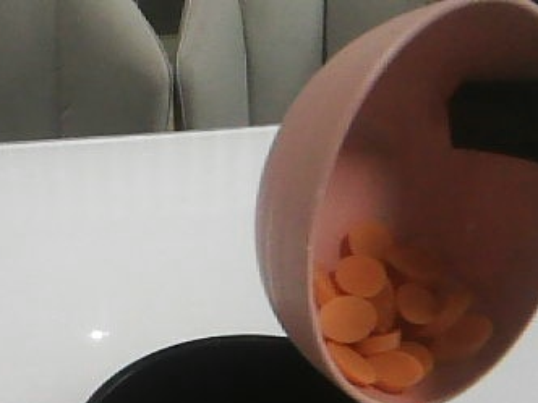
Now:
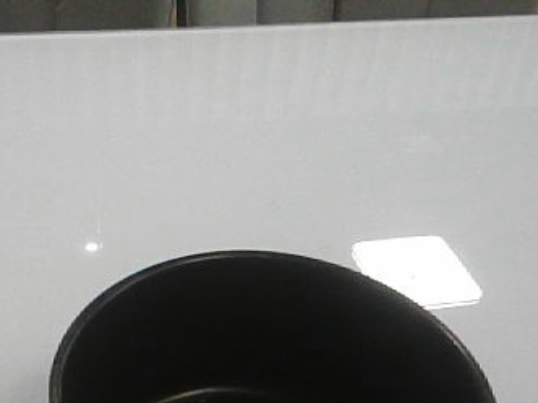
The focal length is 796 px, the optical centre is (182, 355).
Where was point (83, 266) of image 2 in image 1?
[90, 352]
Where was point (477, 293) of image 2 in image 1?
hidden
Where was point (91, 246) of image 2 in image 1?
[96, 334]
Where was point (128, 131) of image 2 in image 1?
[131, 228]
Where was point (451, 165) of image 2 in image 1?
hidden
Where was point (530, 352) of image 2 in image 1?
out of view
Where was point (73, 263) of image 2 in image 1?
[81, 350]
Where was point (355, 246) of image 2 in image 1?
hidden
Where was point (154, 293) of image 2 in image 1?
[159, 377]
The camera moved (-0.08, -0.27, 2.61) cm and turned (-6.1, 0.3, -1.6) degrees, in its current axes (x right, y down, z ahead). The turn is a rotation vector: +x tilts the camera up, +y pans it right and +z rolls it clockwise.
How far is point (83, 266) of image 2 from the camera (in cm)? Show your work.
In image 1: (90, 352)
Lens distortion: small
With the camera's turn undone = (90, 352) rotated by (6.1, -0.3, 1.6) degrees = (86, 264)
Shift in x = 86 − 83 = 3 px, too small to triangulate
Estimated depth ≈ 49.8 cm
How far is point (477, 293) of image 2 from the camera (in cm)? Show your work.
In image 1: hidden, so can't triangulate
Estimated depth ≈ 50.2 cm
